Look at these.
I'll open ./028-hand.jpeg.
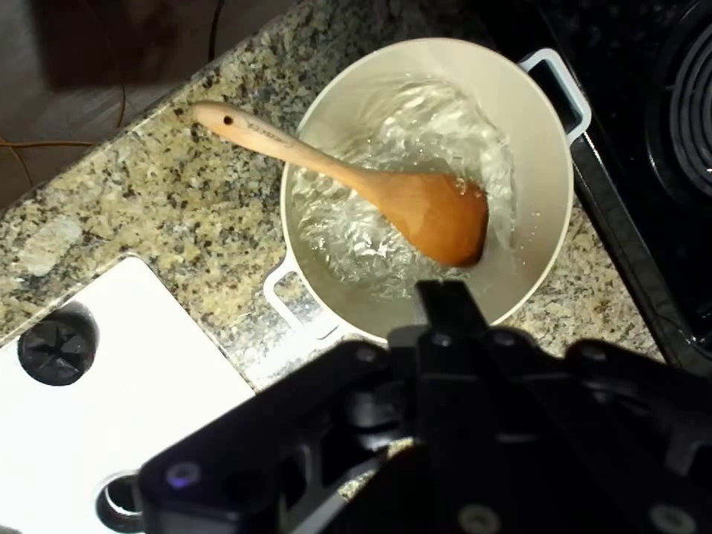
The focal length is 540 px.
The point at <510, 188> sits 0.538 m from the camera.
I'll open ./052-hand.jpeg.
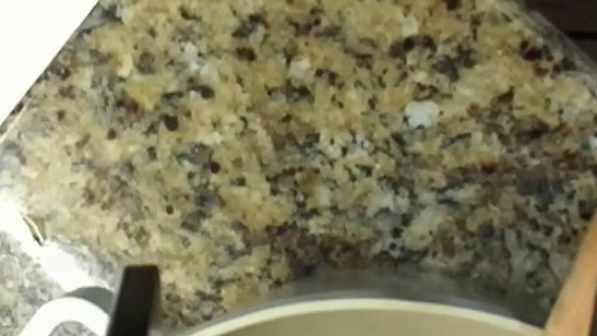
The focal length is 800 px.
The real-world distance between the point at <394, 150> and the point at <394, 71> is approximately 0.031 m.
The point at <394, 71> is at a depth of 0.324 m.
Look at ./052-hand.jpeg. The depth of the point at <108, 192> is 0.341 m.
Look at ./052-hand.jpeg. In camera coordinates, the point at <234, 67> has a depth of 0.330 m.
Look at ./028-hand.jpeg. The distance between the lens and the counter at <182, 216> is 0.503 m.
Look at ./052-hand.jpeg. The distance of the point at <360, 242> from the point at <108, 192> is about 0.110 m.
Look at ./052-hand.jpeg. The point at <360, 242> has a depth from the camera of 0.332 m.
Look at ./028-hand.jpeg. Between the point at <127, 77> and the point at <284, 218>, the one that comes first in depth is the point at <284, 218>.
